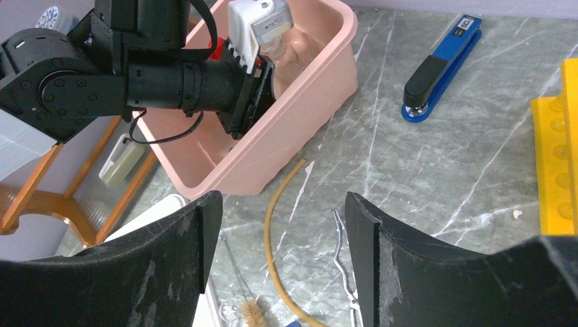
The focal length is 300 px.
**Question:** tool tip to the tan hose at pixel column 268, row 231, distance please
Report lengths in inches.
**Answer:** 12.4 inches.

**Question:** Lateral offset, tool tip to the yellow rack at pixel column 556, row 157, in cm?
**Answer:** Right by 28.9 centimetres.

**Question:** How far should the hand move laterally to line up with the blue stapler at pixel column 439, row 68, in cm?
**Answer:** Right by 18.1 centimetres.

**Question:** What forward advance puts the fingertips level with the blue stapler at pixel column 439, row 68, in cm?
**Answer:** 23.5 centimetres.

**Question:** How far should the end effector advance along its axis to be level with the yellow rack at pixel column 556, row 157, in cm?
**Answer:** 12.8 centimetres.

